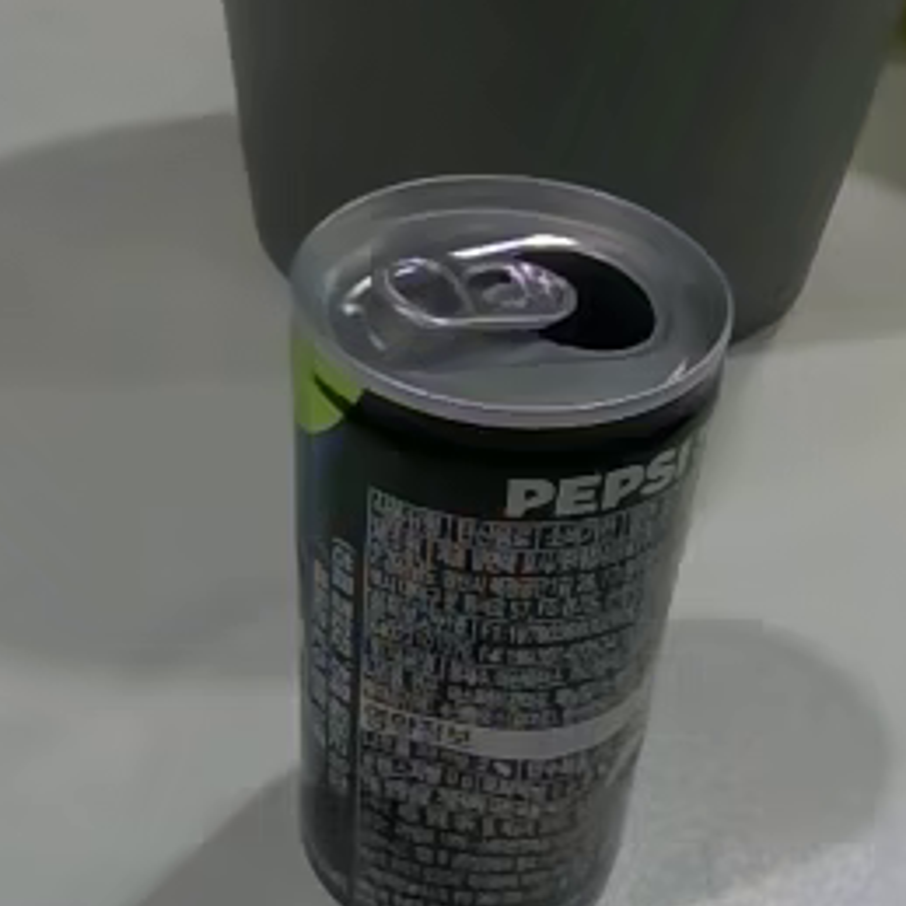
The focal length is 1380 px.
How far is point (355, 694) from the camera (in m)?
0.179
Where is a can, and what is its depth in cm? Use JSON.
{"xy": [498, 446], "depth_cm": 14.9}
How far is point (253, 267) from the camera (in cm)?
35.0
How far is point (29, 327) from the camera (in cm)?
32.2
